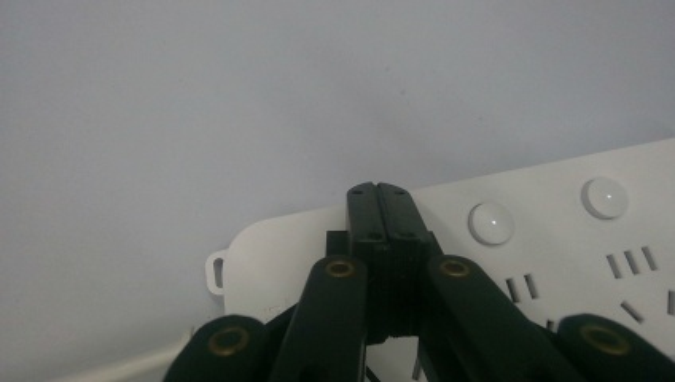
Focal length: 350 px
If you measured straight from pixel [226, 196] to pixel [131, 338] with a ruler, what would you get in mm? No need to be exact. 64 mm
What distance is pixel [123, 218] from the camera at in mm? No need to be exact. 142 mm
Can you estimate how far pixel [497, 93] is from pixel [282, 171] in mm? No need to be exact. 109 mm
